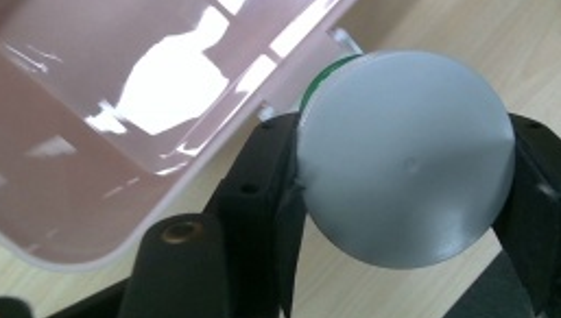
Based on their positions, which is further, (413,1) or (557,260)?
(413,1)

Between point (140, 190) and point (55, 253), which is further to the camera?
point (140, 190)

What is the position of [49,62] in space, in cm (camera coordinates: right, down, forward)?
(-12.9, -5.5, 28.4)

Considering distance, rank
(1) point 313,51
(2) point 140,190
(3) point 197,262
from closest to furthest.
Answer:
(3) point 197,262, (1) point 313,51, (2) point 140,190

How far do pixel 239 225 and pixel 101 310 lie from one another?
2.2 cm

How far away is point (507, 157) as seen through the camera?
0.273 ft

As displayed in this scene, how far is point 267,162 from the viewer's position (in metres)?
0.085

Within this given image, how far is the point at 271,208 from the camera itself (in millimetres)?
77

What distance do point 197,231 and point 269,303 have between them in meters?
0.019

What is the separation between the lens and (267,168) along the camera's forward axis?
82 millimetres

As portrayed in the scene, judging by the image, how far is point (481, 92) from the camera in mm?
82

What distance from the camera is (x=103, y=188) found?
24.8 cm

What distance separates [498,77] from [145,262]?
283mm

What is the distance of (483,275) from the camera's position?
0.398m

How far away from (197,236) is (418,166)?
0.130 feet

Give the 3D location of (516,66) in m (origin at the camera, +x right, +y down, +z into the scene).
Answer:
(0.155, -0.061, 0.290)

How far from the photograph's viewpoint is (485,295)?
40.3cm

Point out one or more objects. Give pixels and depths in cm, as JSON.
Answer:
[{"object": "round grey cap", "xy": [402, 170], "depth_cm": 8.4}]
